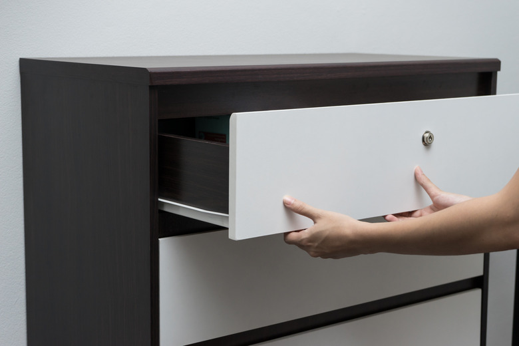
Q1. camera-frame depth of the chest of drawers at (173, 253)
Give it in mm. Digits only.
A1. 1711

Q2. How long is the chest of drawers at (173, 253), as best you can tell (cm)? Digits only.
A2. 87

